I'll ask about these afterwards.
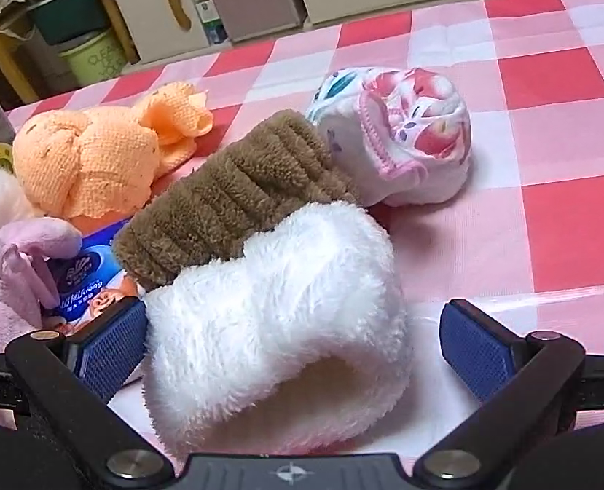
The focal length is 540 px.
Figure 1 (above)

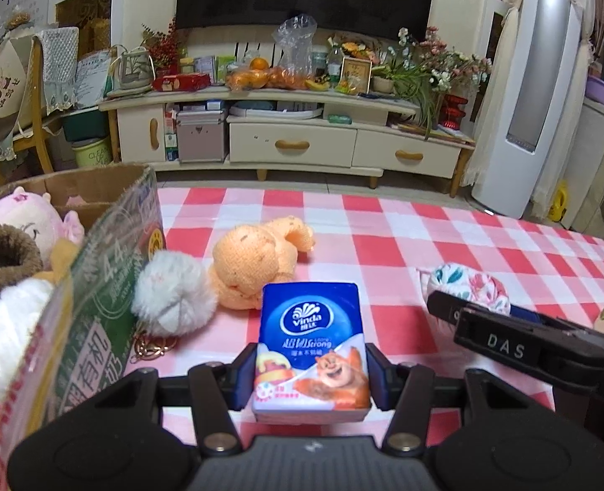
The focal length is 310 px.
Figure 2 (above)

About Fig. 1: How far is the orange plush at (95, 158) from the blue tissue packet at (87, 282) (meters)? Around 0.07 m, point to point.
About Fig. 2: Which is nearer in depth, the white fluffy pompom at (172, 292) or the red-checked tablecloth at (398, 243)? The nearer one is the white fluffy pompom.
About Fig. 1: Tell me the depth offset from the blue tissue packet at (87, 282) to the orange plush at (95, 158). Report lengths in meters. Looks like 0.04 m.
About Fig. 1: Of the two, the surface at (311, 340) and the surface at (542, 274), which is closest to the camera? the surface at (311, 340)
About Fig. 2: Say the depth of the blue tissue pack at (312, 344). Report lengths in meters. 0.12 m or so.
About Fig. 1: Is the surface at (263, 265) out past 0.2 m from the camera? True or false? false
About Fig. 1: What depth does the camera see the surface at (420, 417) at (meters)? 0.13 m or so.
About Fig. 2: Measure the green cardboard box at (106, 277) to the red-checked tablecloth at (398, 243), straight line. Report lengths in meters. It comes to 0.28 m.
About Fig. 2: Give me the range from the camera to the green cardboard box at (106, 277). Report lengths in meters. 0.16 m, roughly.
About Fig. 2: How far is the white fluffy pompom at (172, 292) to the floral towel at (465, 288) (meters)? Around 0.19 m.
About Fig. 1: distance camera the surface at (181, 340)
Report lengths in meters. I'd say 0.11 m.
